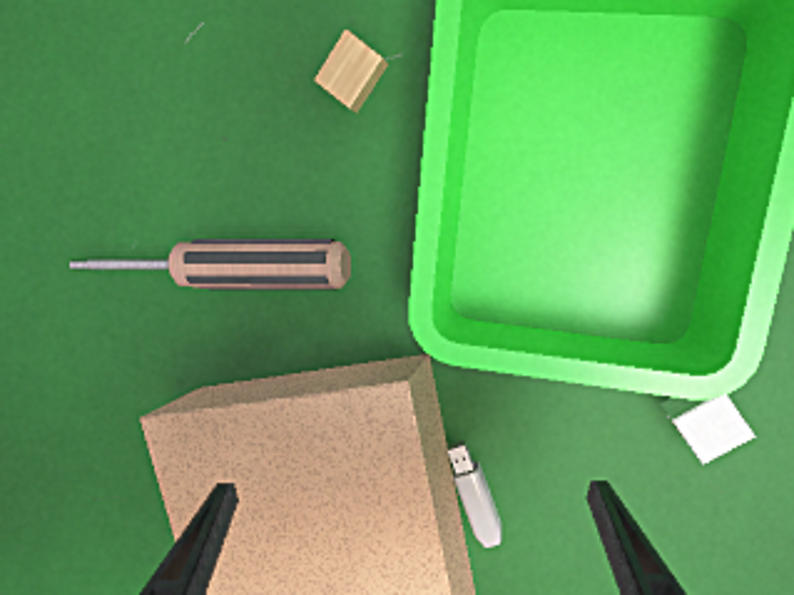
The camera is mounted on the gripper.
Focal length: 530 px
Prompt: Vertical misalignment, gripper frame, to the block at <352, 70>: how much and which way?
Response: The gripper-frame vertical offset from the gripper line to the block at <352, 70> comes out to 9.1 centimetres up.

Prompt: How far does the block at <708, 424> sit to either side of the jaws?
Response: To line the gripper up with the block at <708, 424>, it needs to move 11.2 centimetres right.

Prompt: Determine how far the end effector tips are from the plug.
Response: Distance from the claw tips to the plug is estimated at 9.7 centimetres.

